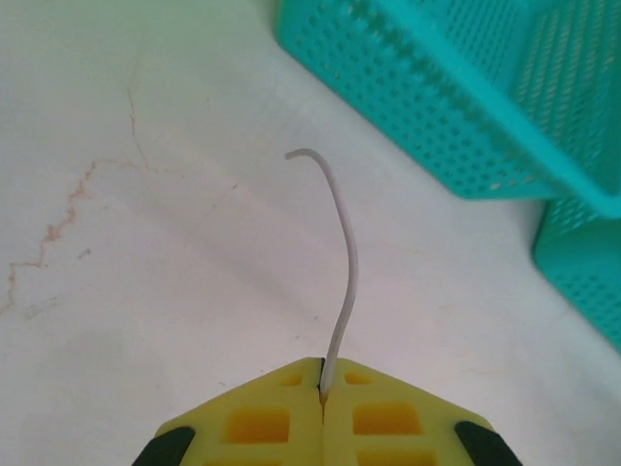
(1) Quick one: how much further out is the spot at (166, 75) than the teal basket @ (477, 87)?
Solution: Just about 4.3 cm.
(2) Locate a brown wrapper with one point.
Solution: I can't answer that: there isn't a brown wrapper in the photo.
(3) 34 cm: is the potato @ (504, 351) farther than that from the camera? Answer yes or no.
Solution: I don't see any potato in this image.
